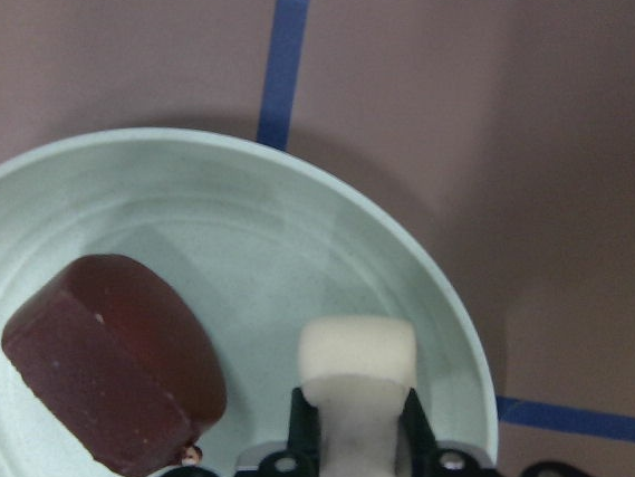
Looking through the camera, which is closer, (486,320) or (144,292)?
(144,292)

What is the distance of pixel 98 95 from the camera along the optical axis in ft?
0.533

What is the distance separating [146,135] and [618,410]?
0.182m

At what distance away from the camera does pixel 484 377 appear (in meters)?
0.153

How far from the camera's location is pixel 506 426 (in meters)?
0.186

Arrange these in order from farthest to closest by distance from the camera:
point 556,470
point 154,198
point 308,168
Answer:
point 154,198 → point 308,168 → point 556,470

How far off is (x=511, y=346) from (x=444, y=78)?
9.3 cm

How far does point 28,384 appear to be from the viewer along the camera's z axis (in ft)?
0.454

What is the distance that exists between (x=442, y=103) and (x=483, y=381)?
3.34 inches

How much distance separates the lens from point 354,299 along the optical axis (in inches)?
6.69

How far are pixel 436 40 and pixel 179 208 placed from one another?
0.095 meters

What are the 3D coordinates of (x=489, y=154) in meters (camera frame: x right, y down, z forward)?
(0.054, -0.026, 0.163)

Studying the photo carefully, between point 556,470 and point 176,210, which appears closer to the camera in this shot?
point 556,470

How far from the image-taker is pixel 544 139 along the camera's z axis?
0.161 meters

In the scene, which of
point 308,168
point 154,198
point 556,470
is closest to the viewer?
point 556,470

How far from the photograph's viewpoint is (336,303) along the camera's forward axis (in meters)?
0.172

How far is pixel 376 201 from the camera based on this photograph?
167 millimetres

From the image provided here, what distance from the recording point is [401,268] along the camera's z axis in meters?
0.152

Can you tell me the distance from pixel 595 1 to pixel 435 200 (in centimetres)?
7.4

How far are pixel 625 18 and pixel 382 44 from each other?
0.236 feet

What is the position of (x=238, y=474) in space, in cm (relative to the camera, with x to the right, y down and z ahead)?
(-1.7, 5.1, 11.2)

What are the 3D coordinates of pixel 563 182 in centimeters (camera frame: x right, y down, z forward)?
(7.8, -1.8, 16.4)

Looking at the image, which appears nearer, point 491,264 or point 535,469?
point 535,469
